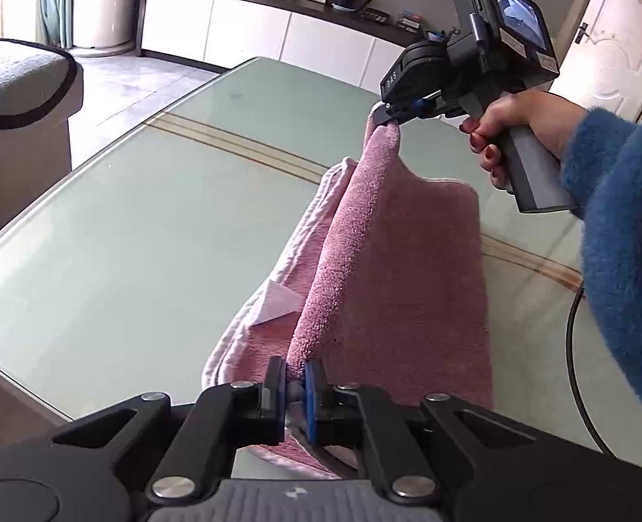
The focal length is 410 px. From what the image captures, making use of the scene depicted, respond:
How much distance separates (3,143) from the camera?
630 mm

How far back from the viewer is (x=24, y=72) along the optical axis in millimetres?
651

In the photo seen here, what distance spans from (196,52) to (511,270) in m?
1.94

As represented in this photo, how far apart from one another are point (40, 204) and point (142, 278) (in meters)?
0.15

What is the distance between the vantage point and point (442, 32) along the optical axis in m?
1.75

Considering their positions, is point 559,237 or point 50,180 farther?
point 50,180

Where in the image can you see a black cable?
[575, 385]

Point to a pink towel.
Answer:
(407, 287)

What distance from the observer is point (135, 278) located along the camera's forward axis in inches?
12.60

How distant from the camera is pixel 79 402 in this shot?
23.0 centimetres

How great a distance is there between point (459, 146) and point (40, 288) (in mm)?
700

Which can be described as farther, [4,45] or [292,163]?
[4,45]

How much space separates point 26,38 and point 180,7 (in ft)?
3.41

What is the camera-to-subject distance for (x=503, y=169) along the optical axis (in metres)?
0.28

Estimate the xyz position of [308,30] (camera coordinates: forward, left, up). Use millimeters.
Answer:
(1628, 42, 1018)

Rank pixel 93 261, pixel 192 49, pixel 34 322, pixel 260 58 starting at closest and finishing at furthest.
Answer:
1. pixel 34 322
2. pixel 93 261
3. pixel 260 58
4. pixel 192 49

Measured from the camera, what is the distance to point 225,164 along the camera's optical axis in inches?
18.58

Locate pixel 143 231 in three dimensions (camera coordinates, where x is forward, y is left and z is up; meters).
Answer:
(0.360, 0.165, 0.028)

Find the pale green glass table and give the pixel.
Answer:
(117, 265)

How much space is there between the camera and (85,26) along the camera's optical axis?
1.75 metres
